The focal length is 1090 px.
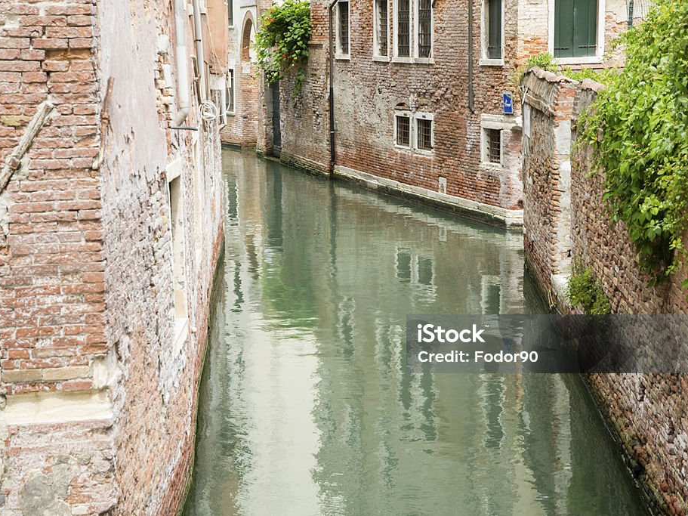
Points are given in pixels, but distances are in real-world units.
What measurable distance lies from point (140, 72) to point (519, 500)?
370 cm

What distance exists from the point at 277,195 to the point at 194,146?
489 inches

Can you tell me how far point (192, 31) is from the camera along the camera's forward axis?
34.5 ft

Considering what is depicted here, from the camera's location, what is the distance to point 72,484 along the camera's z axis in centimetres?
468

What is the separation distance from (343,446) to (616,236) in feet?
8.66

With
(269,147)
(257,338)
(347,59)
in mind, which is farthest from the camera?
(269,147)

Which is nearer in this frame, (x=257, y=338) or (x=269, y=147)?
(x=257, y=338)

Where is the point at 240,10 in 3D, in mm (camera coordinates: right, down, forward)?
(-3141, -7497, 33027)

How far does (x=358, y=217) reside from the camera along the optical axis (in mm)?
19458

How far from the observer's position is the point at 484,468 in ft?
25.5

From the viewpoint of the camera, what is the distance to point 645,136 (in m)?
6.64

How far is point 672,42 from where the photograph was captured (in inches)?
208

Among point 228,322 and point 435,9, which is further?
point 435,9

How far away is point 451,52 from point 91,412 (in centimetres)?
1593

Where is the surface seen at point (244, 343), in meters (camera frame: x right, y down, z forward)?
(-1.03, 0.88, 11.25)

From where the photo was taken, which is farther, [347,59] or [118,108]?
[347,59]

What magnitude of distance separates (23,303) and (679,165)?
340 centimetres

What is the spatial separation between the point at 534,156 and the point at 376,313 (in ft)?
10.7

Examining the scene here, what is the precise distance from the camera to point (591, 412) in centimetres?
889

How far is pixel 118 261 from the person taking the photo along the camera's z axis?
5.00 metres

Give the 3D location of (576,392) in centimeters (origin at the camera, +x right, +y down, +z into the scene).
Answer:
(201, 116, 942)

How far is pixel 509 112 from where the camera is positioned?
17.8 m

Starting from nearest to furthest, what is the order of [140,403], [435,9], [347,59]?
[140,403] → [435,9] → [347,59]
